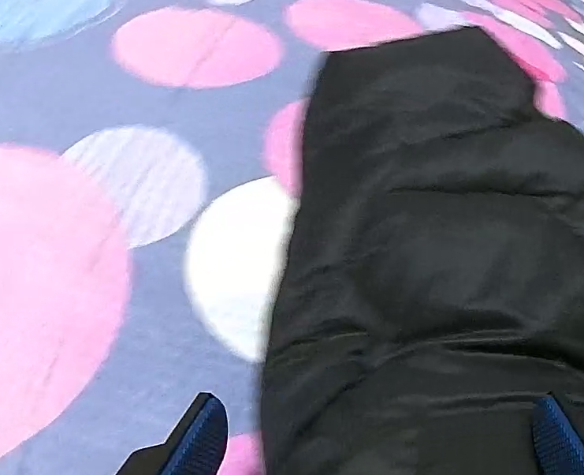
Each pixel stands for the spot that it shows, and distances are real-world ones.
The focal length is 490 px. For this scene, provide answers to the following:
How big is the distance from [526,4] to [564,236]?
29.77 inches

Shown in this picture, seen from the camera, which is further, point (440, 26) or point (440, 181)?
point (440, 26)

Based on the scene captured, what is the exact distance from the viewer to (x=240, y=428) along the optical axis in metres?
0.17

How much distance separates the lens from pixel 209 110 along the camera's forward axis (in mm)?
294

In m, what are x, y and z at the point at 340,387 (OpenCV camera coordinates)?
(0.013, 0.041, 0.129)

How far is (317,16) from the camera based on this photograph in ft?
1.40

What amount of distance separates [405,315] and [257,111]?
0.669ft

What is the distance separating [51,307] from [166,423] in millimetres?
70

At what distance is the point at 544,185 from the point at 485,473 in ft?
0.36

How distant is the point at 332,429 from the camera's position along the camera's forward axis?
0.11 metres

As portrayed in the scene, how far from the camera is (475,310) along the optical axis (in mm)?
127

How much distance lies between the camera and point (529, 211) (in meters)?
0.15

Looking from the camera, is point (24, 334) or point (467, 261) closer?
point (467, 261)

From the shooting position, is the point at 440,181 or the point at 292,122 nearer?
the point at 440,181

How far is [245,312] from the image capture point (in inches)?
8.08

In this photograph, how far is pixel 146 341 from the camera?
187 mm

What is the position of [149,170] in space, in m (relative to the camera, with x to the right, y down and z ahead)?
(-0.076, -0.036, 0.250)

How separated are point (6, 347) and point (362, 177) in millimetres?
157

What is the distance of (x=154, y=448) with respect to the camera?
0.281 feet

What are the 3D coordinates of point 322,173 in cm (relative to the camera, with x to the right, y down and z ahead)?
(1.2, -2.6, 19.8)

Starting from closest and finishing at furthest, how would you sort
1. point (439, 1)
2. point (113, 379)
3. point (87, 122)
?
point (113, 379) → point (87, 122) → point (439, 1)

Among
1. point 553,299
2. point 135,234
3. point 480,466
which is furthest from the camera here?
point 135,234
